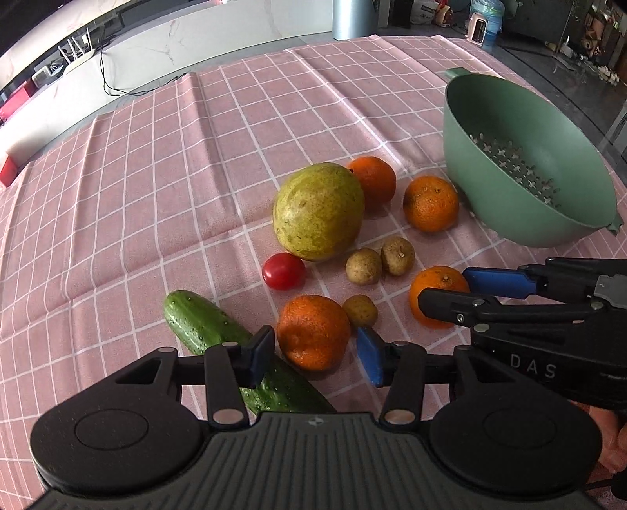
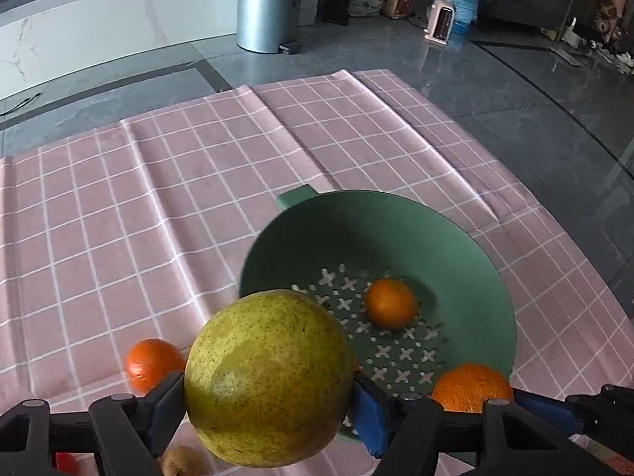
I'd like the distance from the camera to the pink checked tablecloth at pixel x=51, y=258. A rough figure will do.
343 millimetres

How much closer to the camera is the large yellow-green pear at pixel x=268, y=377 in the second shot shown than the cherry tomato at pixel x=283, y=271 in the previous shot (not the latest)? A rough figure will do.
78 millimetres

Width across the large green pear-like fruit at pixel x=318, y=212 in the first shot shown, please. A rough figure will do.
60 millimetres

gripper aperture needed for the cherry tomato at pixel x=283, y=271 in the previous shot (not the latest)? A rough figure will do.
30 millimetres

